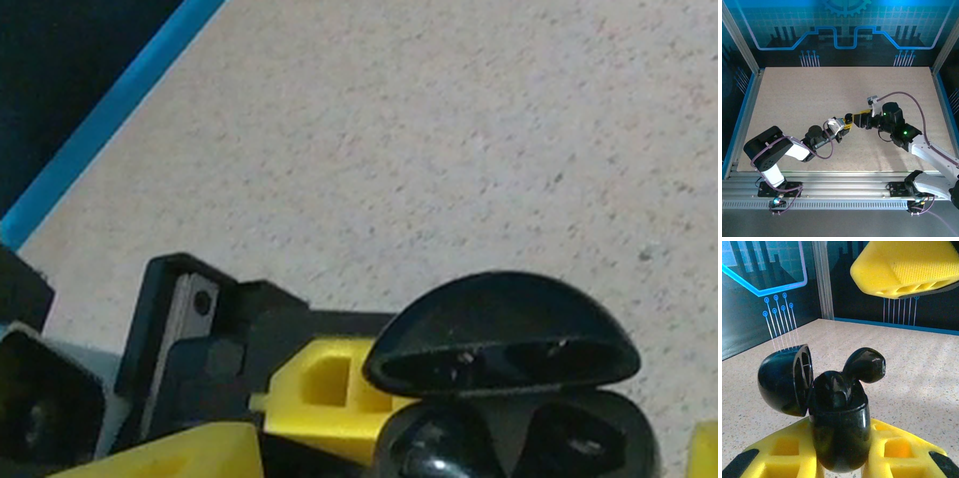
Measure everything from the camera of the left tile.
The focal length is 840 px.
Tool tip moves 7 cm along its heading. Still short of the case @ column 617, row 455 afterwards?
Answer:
no
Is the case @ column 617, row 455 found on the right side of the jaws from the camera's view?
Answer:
yes
